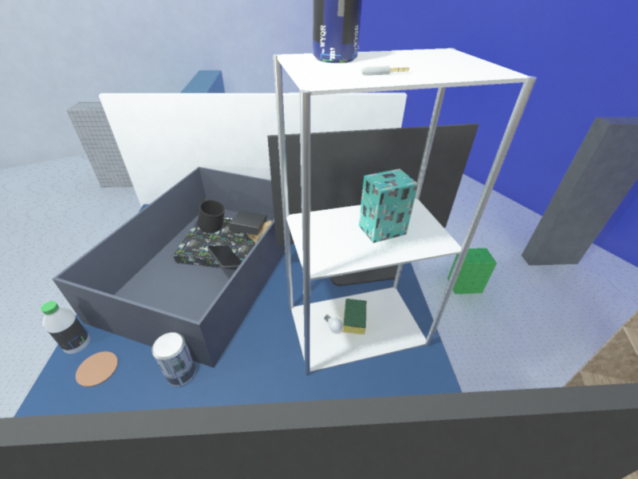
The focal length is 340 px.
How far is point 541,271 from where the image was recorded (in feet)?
7.47

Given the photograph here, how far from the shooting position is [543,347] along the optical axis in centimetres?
182.5

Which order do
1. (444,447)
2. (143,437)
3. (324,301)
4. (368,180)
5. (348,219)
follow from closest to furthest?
1. (143,437)
2. (444,447)
3. (368,180)
4. (348,219)
5. (324,301)

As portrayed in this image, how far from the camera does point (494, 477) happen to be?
364mm

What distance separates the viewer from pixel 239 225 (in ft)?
3.49

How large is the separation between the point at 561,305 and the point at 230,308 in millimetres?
2113

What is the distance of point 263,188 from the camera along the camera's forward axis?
1.19 m

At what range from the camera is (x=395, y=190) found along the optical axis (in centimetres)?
60.9

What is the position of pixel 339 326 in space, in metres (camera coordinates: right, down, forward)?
(0.052, 0.225, 0.864)

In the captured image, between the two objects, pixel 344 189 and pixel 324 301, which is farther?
pixel 324 301

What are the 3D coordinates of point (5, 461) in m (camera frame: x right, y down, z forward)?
(-0.239, 0.169, 0.255)

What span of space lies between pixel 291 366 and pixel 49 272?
218.6cm

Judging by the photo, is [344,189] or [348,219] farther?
[344,189]

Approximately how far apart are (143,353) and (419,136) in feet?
2.86

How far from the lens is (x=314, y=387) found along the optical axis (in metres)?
0.78

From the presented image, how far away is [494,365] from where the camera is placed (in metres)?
1.74

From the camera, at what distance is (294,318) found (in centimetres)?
91.7

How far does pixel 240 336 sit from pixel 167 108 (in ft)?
2.57

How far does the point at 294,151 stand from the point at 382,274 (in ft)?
1.56

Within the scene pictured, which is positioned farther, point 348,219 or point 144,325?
point 144,325

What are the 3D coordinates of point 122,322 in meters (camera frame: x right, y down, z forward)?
(-0.478, 0.203, 0.817)

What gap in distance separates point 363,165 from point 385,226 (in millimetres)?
261

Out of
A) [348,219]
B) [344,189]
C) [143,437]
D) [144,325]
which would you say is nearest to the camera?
[143,437]
